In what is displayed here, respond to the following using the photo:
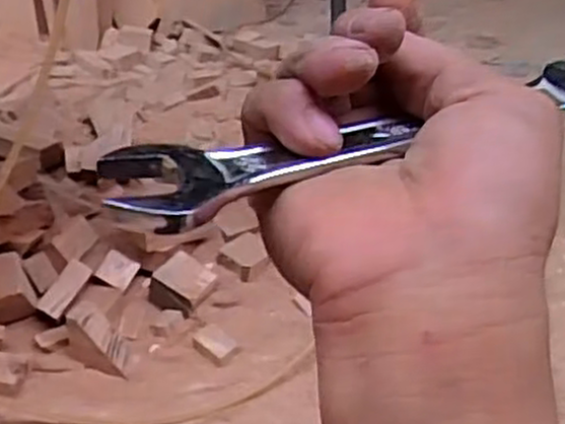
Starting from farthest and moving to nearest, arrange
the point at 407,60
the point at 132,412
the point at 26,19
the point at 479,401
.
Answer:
the point at 26,19
the point at 132,412
the point at 407,60
the point at 479,401

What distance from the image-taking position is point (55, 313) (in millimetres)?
1135

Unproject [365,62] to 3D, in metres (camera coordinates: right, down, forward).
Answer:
(0.024, -0.043, 0.228)

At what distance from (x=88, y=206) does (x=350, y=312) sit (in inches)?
44.93

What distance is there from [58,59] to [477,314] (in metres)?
1.93

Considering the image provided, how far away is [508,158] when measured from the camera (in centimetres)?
22.0

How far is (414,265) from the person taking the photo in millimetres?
209

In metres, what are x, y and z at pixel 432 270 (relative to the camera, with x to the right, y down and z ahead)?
(0.040, 0.016, 0.209)

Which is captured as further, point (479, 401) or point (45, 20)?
point (45, 20)

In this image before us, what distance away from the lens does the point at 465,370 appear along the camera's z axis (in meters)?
0.20

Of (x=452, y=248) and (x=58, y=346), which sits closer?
(x=452, y=248)

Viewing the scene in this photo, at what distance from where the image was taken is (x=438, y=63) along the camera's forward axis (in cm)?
25.7

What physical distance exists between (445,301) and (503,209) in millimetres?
30

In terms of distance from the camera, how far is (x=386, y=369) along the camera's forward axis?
20.7cm

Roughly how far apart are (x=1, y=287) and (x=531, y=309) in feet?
3.37

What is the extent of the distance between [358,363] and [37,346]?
3.274 feet

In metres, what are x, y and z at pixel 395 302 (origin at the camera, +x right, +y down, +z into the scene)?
(0.030, 0.024, 0.208)

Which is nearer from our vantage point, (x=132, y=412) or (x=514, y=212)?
(x=514, y=212)

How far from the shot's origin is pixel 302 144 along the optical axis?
0.24 m

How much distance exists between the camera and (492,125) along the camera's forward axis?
22.6 centimetres

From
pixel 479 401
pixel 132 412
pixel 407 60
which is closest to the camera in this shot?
pixel 479 401

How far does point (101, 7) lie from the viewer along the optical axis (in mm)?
2152

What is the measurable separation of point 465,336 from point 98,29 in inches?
80.52
